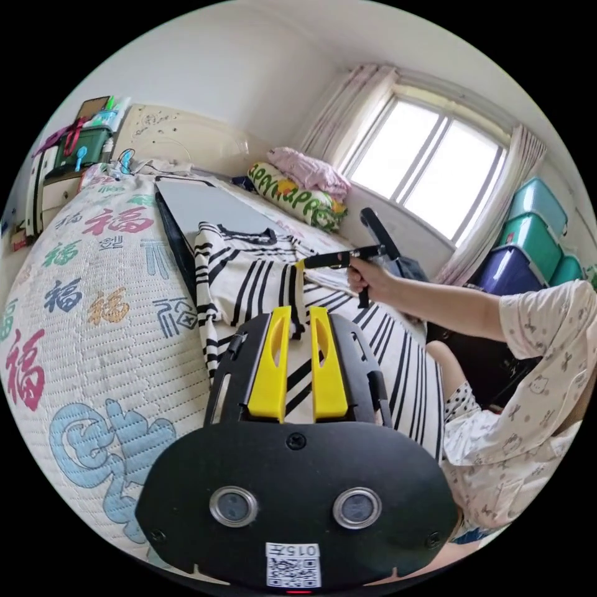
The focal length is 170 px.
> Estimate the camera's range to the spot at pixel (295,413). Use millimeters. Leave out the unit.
206
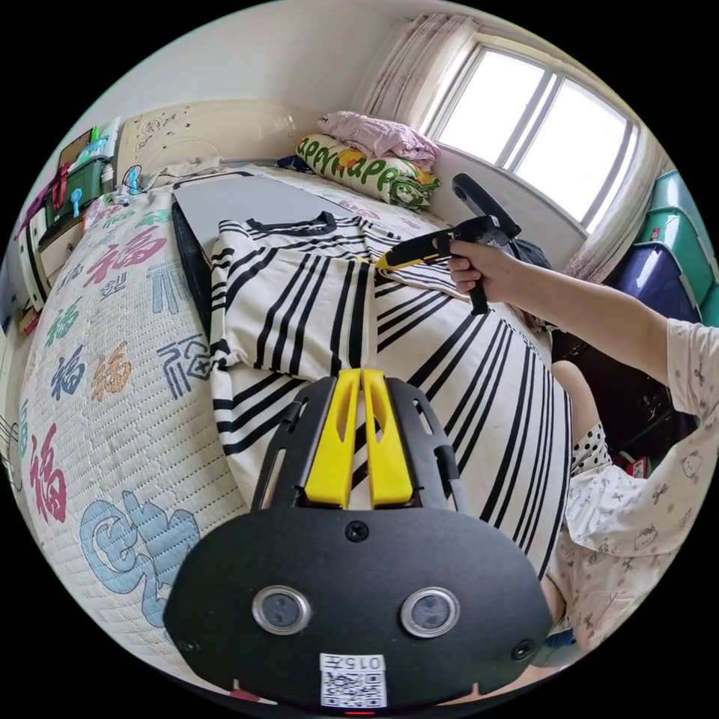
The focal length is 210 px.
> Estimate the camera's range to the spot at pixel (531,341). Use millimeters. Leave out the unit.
584
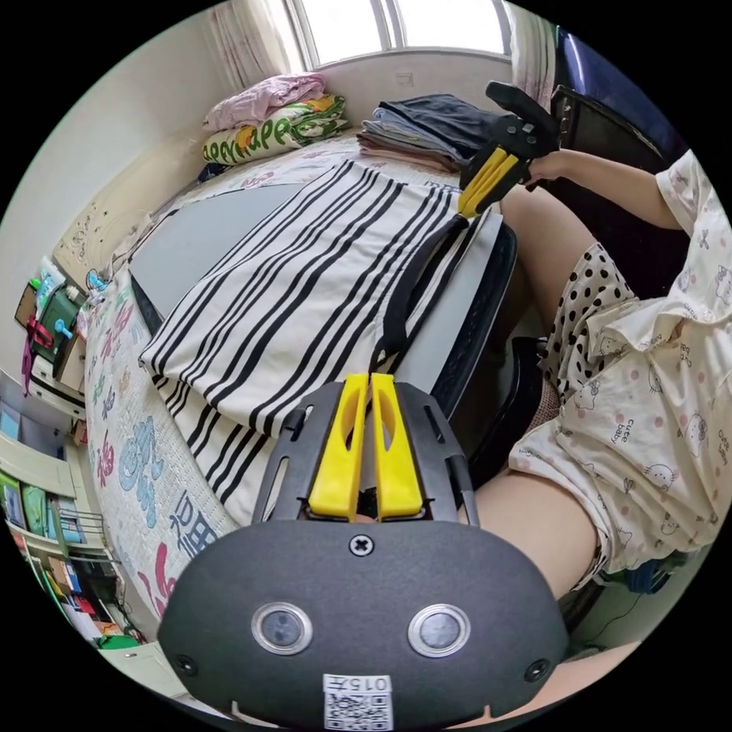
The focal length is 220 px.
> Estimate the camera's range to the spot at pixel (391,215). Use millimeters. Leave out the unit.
382
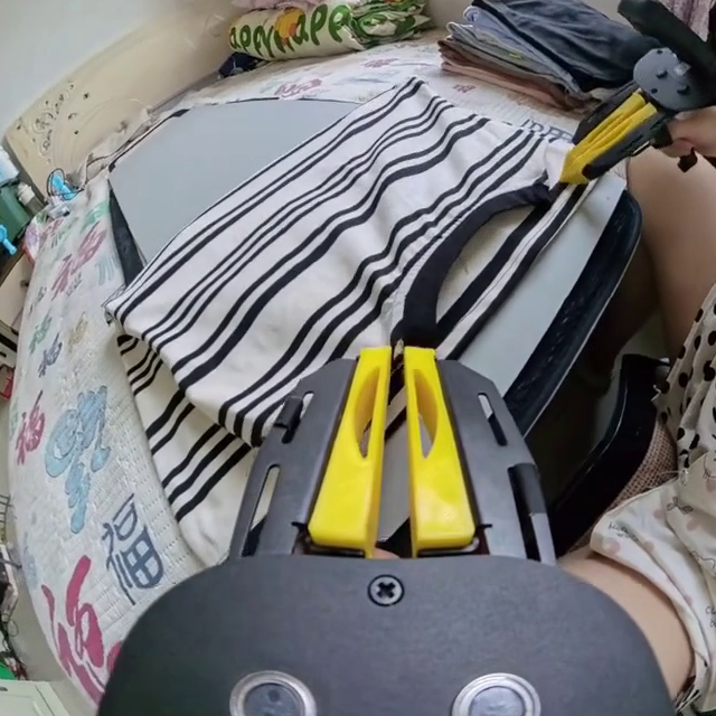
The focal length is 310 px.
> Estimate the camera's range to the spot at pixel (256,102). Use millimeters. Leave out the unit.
807
